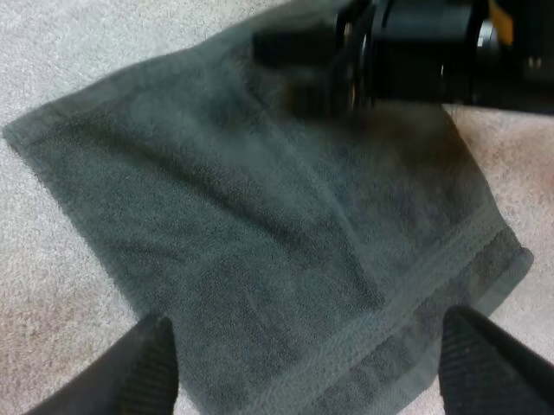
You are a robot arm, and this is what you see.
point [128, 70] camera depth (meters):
0.33
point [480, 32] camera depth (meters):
0.25
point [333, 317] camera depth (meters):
0.35
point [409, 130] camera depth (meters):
0.41
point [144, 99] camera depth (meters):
0.33
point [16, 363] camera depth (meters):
0.28
